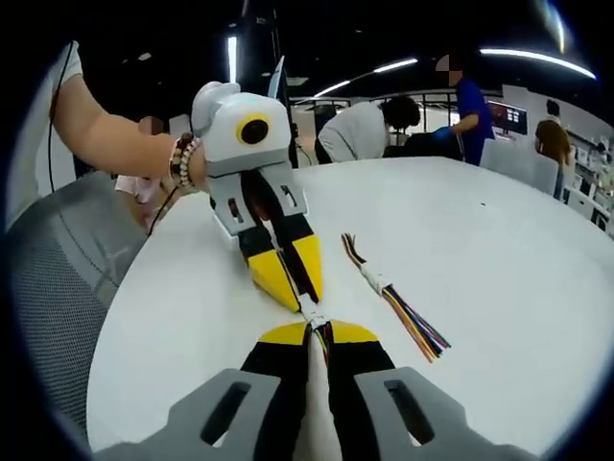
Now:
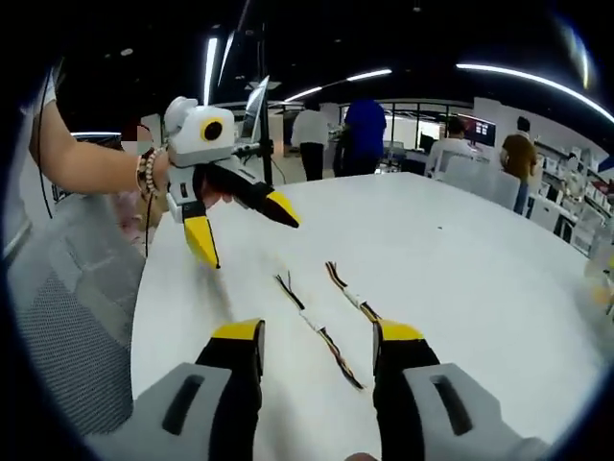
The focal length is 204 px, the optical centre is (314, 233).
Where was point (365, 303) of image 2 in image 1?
[389, 287]
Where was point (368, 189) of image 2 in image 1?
[399, 172]
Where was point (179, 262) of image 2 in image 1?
[180, 239]
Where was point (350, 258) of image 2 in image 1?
[375, 233]
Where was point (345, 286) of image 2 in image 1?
[364, 263]
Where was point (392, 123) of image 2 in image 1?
[424, 115]
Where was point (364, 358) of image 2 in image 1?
hidden
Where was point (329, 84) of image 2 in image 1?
[357, 78]
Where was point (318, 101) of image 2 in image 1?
[347, 95]
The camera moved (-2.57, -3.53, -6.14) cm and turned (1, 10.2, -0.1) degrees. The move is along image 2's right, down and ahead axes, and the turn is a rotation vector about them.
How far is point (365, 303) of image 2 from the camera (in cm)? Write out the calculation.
Match in image 1: (389, 287)
Lens distortion: too large to triangulate
Estimated depth: about 21.5 cm
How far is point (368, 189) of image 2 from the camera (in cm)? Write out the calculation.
Match in image 1: (399, 172)
Lens distortion: too large to triangulate
Estimated depth: about 66.3 cm
